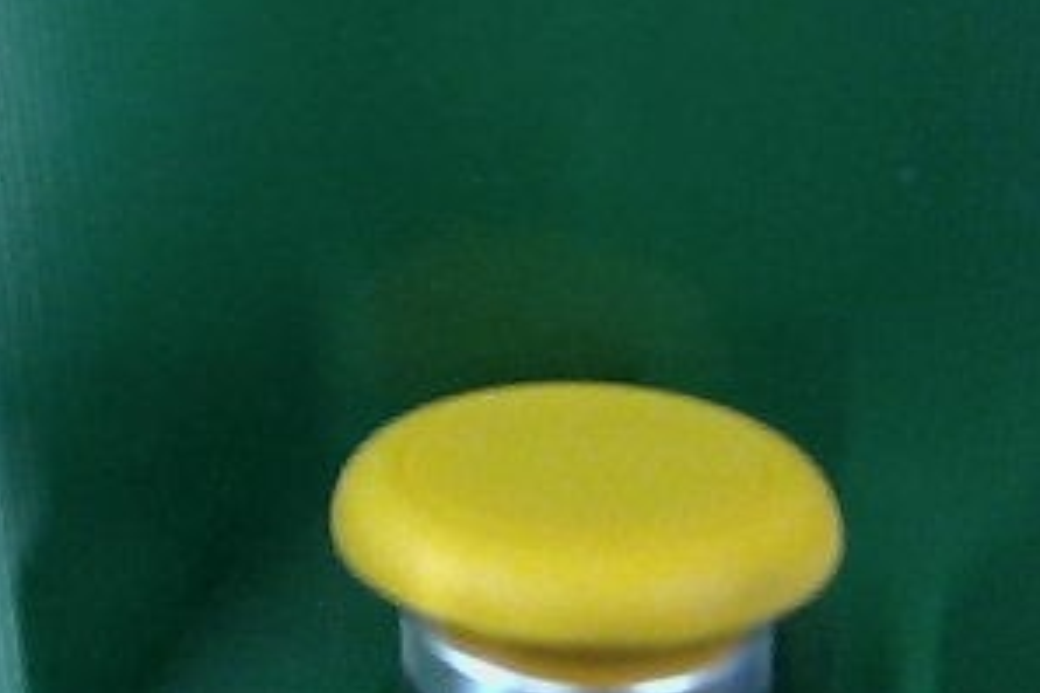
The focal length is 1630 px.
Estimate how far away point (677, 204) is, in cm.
14.6
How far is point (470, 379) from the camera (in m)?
0.149
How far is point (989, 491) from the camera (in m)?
0.151
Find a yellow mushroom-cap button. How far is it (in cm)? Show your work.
Pixel: (572, 523)
Edges: (334, 530), (838, 530)
Size in the image = 838 - 334 = 504 px
Physical size ≈ 4.0 cm
Distance = focal length × physical size / size in the image = 1630 × 4.0 / 504 = 12.9 cm
